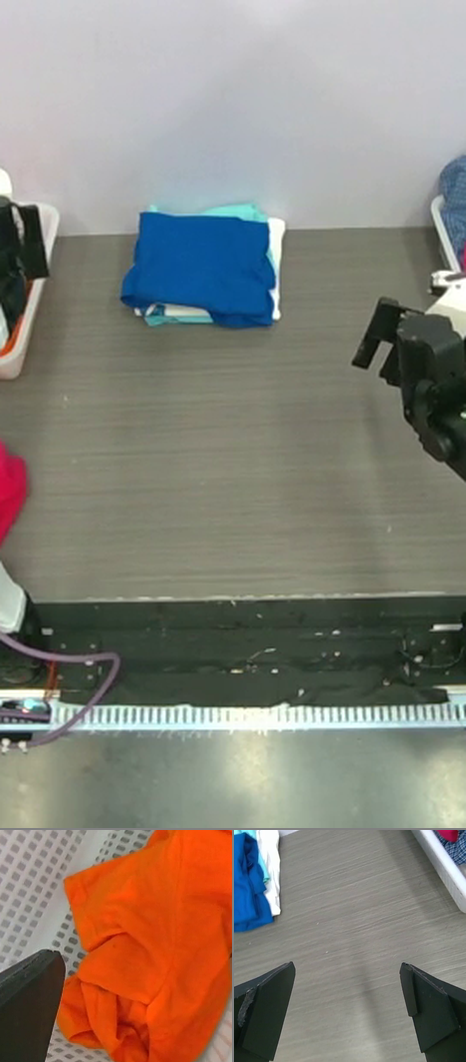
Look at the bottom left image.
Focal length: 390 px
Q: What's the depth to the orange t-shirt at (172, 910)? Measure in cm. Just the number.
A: 30
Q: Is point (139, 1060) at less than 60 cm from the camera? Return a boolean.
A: True
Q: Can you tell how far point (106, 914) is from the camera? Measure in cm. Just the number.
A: 34
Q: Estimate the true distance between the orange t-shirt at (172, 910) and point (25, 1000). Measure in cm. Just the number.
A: 19
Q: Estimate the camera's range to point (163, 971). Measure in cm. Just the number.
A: 30
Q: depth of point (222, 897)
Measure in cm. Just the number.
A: 29
